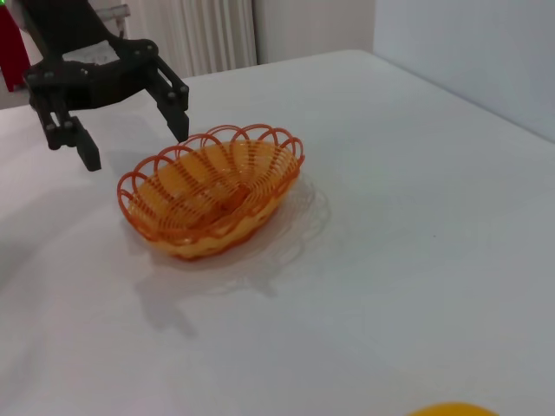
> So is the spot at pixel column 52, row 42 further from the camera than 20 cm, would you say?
Yes.
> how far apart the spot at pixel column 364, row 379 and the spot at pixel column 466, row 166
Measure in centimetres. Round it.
27
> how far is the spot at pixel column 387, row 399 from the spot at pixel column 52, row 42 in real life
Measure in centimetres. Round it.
32
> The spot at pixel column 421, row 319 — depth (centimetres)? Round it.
33
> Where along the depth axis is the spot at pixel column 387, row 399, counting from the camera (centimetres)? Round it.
29
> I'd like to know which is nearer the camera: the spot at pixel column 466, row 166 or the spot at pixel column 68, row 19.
spot at pixel column 68, row 19
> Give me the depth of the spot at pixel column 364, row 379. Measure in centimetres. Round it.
30
